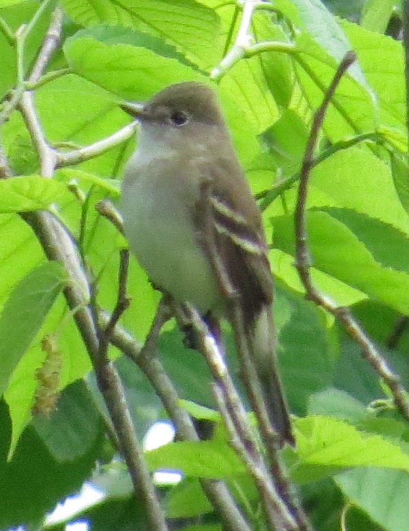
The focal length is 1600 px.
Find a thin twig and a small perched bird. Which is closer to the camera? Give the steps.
Thin twig: pixel (120, 295), depth ≈ 49.9 cm
Small perched bird: pixel (181, 220), depth ≈ 61.7 cm
Compare the depths: 49.9 < 61.7
Closer to the camera: thin twig
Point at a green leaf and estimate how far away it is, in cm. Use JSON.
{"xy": [125, 66], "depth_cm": 55.0}
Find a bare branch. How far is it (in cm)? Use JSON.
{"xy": [79, 295], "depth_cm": 55.3}
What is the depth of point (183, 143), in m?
0.684
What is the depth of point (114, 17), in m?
0.619
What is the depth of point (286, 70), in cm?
62.8
